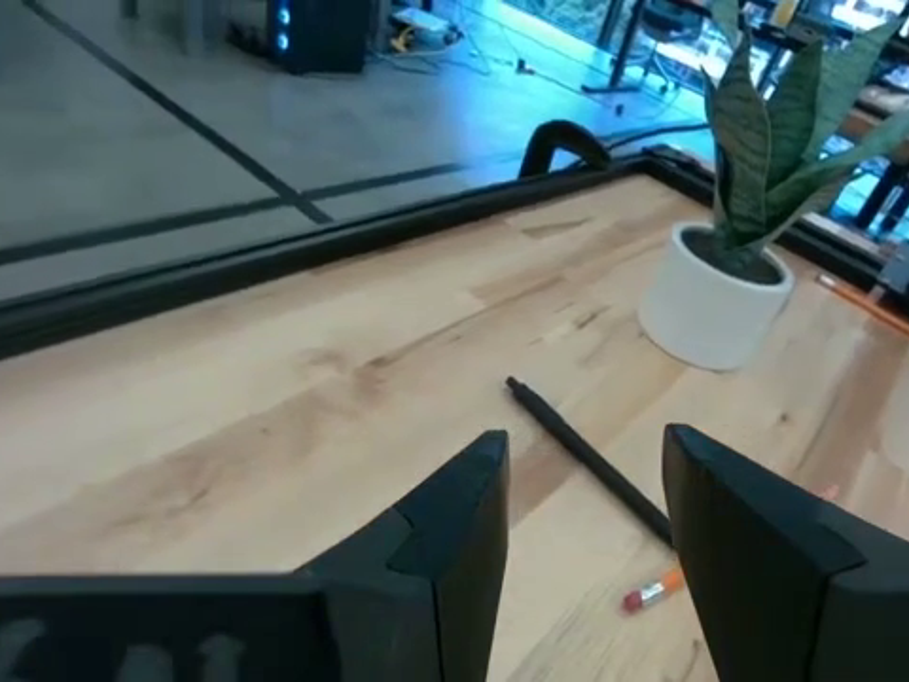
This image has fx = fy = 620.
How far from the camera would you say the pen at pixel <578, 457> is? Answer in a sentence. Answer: Seen from the camera, the pen at pixel <578, 457> lies at a depth of 34.9 centimeters.
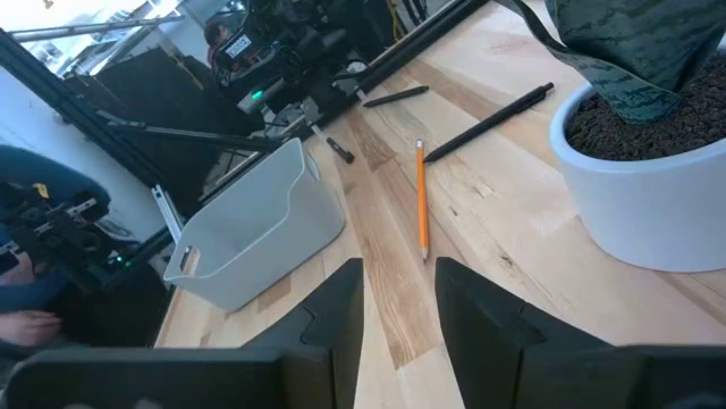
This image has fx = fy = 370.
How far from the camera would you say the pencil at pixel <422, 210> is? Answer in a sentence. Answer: Seen from the camera, the pencil at pixel <422, 210> lies at a depth of 34.2 centimeters.
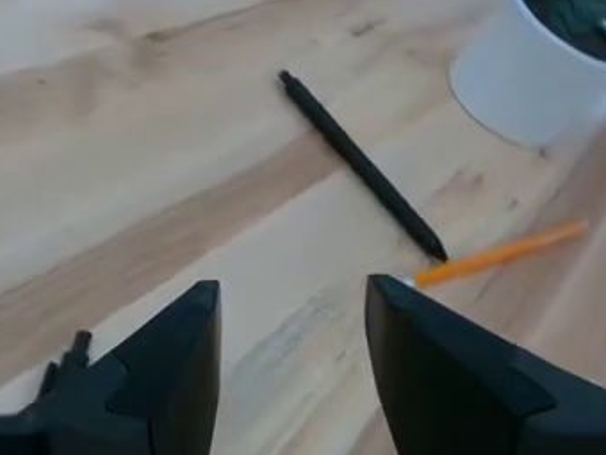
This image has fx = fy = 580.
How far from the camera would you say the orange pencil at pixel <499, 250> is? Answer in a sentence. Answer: Seen from the camera, the orange pencil at pixel <499, 250> lies at a depth of 32.6 centimeters.
